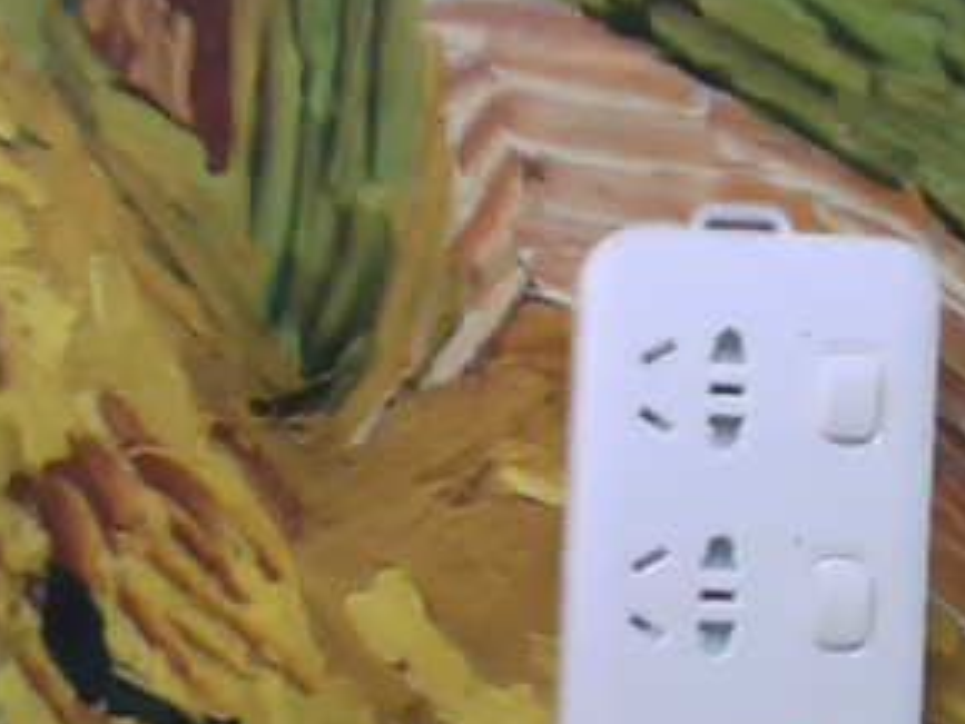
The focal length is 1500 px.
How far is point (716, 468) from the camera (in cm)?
30.0
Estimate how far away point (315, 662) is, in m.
0.32
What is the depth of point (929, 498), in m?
0.31
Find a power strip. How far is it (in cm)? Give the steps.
Location: (752, 355)
Endpoints: (566, 555), (927, 569)
Apparent size = sqrt((927 - 566)^2 + (569 - 555)^2) = 361 px
Real size ≈ 7.3 cm
Depth = focal length * real size / apparent size = 1500 * 7.3 / 361 = 30.3 cm
